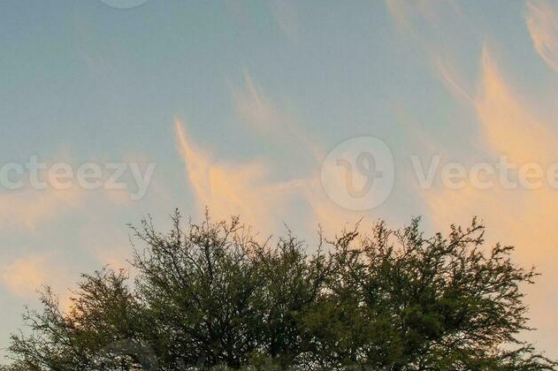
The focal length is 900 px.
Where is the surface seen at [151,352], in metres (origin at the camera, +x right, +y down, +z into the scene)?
(-3.32, 4.39, 23.31)

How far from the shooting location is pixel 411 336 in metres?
23.5

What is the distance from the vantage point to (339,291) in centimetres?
2468

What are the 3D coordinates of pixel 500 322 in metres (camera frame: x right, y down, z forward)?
(5.92, 3.76, 25.11)

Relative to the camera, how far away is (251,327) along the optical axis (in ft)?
77.8

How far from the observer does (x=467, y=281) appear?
2508 centimetres

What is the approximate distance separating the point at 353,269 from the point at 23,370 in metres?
9.48

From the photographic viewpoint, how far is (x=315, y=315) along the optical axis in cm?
2257

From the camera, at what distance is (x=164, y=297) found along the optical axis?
24.0 m

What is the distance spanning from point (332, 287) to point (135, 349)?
5.59 m

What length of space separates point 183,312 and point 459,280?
7562mm

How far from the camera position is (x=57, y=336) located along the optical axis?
24590 mm

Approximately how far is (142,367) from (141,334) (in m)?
0.91

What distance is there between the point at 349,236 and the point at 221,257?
3670 millimetres

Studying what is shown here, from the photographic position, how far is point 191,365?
23.5 meters

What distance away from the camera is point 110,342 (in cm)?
2368

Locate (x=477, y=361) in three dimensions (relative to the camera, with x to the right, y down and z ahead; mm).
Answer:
(4920, 4445, 23127)

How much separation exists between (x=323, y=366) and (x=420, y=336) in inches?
102
